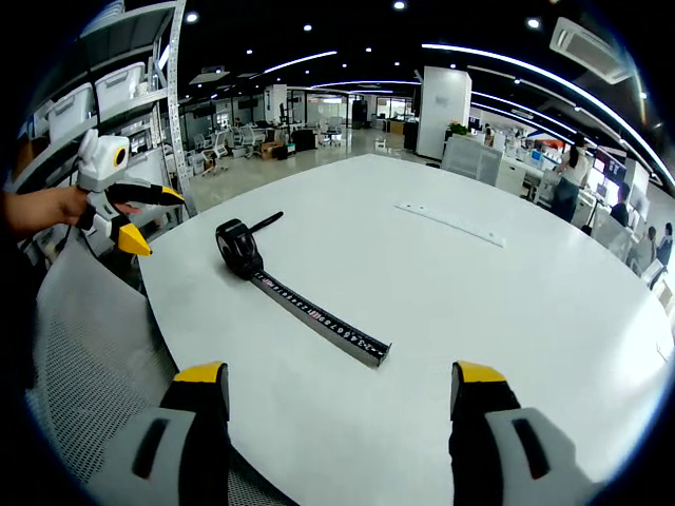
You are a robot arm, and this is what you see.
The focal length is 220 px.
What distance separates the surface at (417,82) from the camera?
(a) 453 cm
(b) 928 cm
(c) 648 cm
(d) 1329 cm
(a) 453 cm
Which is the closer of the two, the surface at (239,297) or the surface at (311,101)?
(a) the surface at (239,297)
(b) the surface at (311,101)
(a) the surface at (239,297)
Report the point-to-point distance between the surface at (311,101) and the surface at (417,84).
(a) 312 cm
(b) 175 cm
(a) 312 cm
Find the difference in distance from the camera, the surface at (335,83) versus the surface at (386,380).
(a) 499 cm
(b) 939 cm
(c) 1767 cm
(a) 499 cm
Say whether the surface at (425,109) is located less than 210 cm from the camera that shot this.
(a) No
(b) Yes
(a) No
